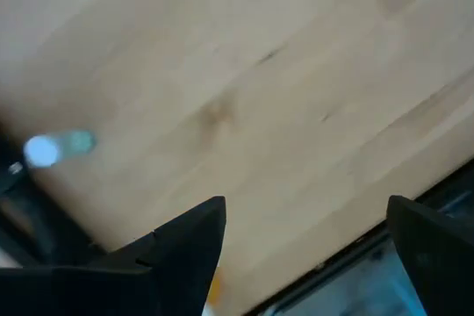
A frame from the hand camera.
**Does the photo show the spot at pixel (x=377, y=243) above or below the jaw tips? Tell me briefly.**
In the photo, the spot at pixel (x=377, y=243) is below the jaw tips.

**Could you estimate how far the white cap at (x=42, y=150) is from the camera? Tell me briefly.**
Looks like 0.247 meters.

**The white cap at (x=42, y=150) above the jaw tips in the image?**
Yes.

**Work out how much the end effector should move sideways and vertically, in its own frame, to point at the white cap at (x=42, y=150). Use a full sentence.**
It's 0.218 meters to the left and 0.020 meters down in the gripper's frame.

